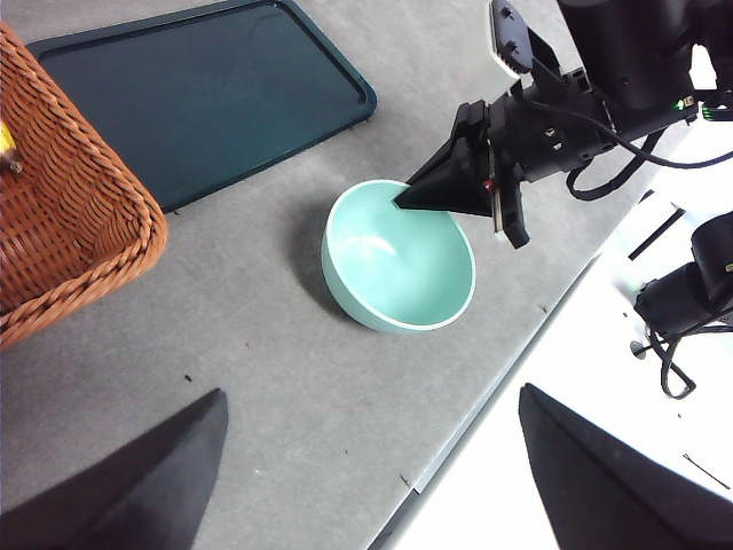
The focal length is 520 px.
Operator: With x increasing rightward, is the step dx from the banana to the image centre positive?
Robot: Yes.
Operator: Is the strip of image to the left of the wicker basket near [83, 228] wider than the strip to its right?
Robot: No.
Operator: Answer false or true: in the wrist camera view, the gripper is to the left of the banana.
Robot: False.
